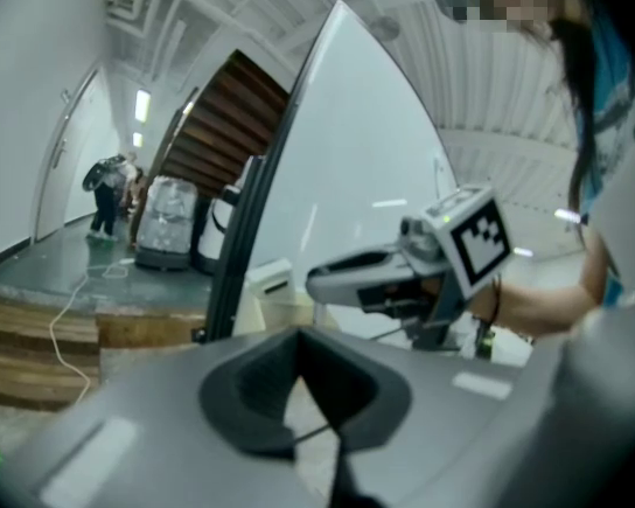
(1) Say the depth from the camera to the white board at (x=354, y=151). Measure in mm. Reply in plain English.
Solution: Measured from the camera, the white board at (x=354, y=151) is 315mm away.
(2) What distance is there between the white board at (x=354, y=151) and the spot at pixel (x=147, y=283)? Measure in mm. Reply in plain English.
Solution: The spot at pixel (x=147, y=283) lies at a distance from the white board at (x=354, y=151) of about 1912mm.
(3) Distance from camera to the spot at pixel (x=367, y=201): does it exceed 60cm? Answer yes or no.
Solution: no
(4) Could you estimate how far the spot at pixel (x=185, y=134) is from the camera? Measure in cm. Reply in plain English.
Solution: Along the camera's viewing axis, the spot at pixel (x=185, y=134) is 167cm out.
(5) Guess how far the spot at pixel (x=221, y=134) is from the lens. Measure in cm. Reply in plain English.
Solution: Measured from the camera, the spot at pixel (x=221, y=134) is 185cm away.
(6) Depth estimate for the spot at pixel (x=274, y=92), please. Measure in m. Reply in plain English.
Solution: Relative to the camera, the spot at pixel (x=274, y=92) sits at a depth of 1.51m.
